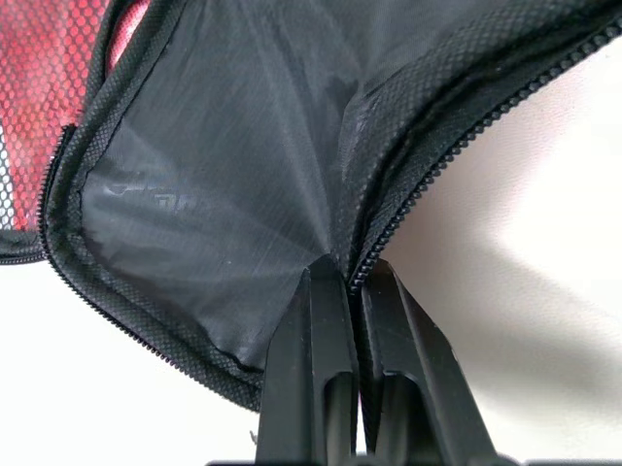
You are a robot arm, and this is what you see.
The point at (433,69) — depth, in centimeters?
~6.5 centimeters.
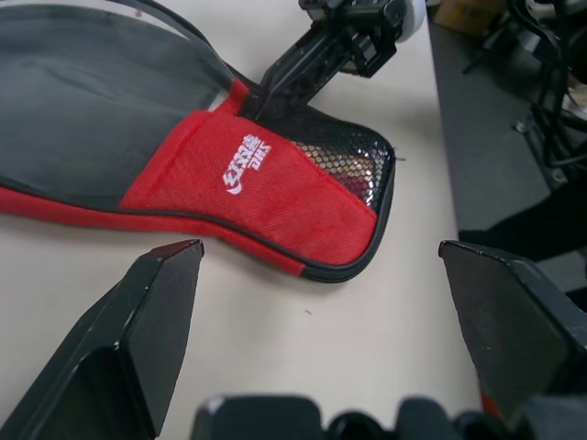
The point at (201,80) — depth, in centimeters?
~23.3 centimeters.
